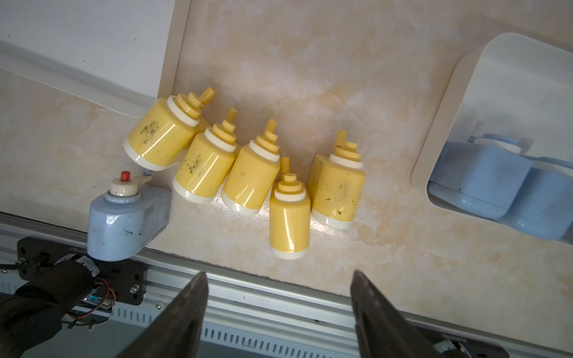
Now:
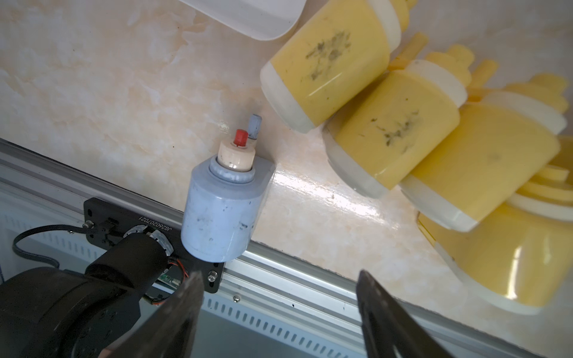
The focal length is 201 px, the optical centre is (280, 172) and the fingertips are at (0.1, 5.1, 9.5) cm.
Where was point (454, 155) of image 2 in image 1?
[233, 175]
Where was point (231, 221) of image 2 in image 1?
[116, 229]
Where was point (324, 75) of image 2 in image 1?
[150, 141]
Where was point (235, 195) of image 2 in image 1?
[117, 212]
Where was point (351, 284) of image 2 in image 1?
[243, 275]
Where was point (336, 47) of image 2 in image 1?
[152, 128]
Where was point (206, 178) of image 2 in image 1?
[100, 204]
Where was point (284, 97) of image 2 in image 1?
[132, 153]
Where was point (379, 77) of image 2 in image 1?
[191, 138]
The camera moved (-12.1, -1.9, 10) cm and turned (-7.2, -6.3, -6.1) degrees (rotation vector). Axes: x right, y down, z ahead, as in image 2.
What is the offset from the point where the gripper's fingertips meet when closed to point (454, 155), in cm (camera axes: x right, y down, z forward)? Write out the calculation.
In image 1: (233, 175)
Lens distortion: small
Corrected for the turn = (233, 175) rotated by (7.2, 6.3, 6.1) degrees = (257, 146)
Shift in x = 257 - 454 = -197 px
Pixels from centre = 257 - 280 = -23 px
Depth = (focal length * move right - pixels from centre * move ahead) / shift = (201 * (-12.1) - (-23) * 10) / (-197) = (-2432.1 - (-230)) / (-197) = -2202.1 / (-197) = 11.2 cm
Right of the camera = (x - centre x) * depth / focal length = (454 - 280) * 11.2 / 201 = 9.7 cm
Down from the camera = (y - centre y) * depth / focal length = (155 - 172) * 11.2 / 201 = -0.9 cm
Offset = (right, down, depth) - fingertips = (9.7, -0.9, 11.2) - (0.1, 5.1, 9.5) = (9.6, -6.0, 1.7) cm
If I closed now, would that point be between the fingertips? no
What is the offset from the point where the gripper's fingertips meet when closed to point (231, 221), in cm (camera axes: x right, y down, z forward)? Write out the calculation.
In image 1: (116, 229)
Lens distortion: small
Corrected for the turn = (116, 229) rotated by (7.2, 6.3, 6.1) degrees = (150, 184)
Shift in x = 150 - 231 = -81 px
Pixels from centre = 150 - 280 = -130 px
Depth = (focal length * move right - pixels from centre * move ahead) / shift = (201 * (-12.1) - (-130) * 10) / (-81) = (-2432.1 - (-1300)) / (-81) = -1132.1 / (-81) = 14.0 cm
Right of the camera ≈ -3.4 cm
Down from the camera ≈ 3.2 cm
Offset = (right, down, depth) - fingertips = (-3.4, 3.2, 14.0) - (0.1, 5.1, 9.5) = (-3.5, -1.9, 4.5) cm
If I closed now, would that point be between the fingertips? no
